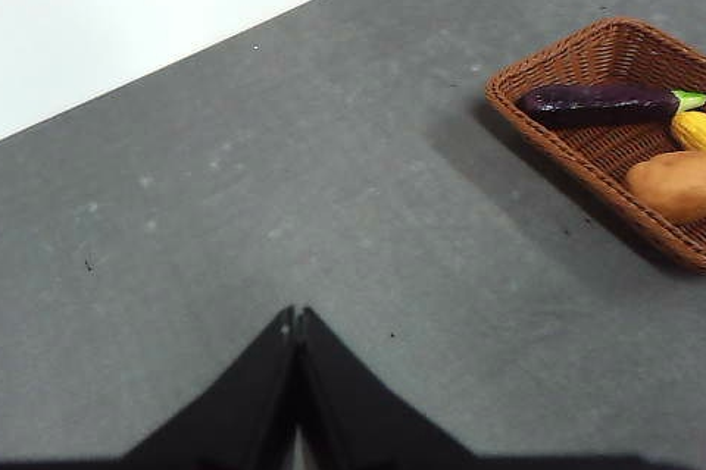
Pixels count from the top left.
The longest measurement of the eggplant near 600,105 is around 6.8 inches.
From the lens, the eggplant near 600,105 is about 25.8 inches away.
The Euclidean distance from the yellow vegetable near 699,131 to the basket near 619,47 measures 5.8 inches.
The eggplant near 600,105 is roughly 1.6 inches across.
